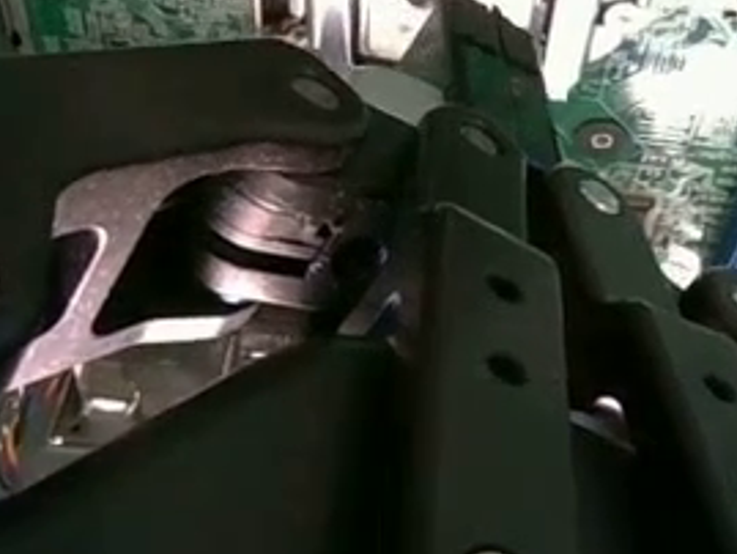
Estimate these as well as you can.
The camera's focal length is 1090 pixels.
point (x=72, y=500) depth value: 7 cm
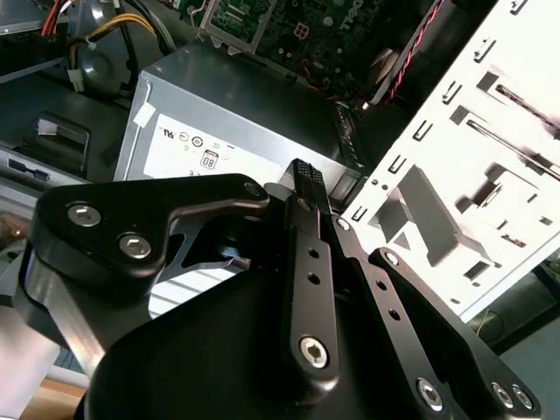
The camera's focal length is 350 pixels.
point (x=305, y=363) depth value: 6 cm
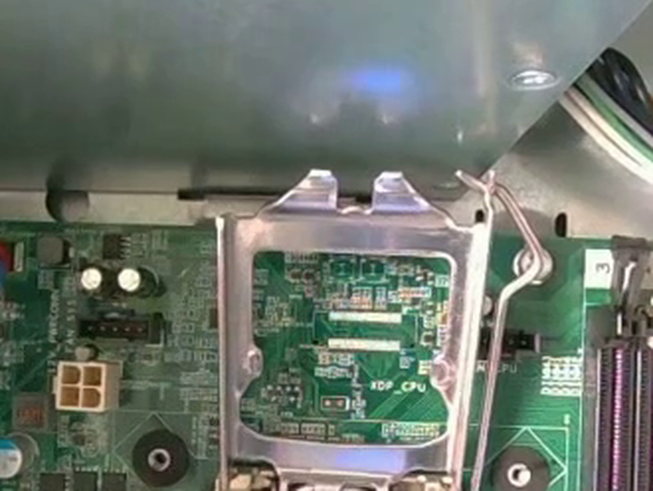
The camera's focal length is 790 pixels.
point (x=242, y=94) depth value: 11 cm
